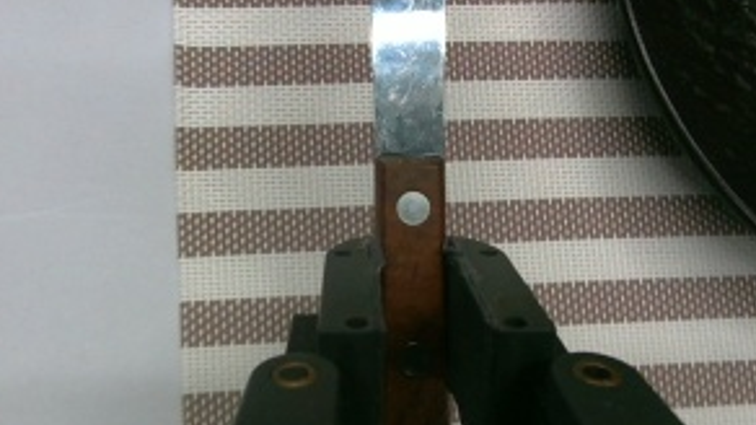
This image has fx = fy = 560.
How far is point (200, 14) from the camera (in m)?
0.15
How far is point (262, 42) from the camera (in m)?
0.15
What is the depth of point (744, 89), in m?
0.14
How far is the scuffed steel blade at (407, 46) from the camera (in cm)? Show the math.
Physical size ≈ 1.2 cm
Endpoints: (371, 46), (444, 46)
Size in the image = 444 - 371 = 73 px
Depth = focal length · physical size / size in the image = 560 · 1.2 / 73 = 9.2 cm
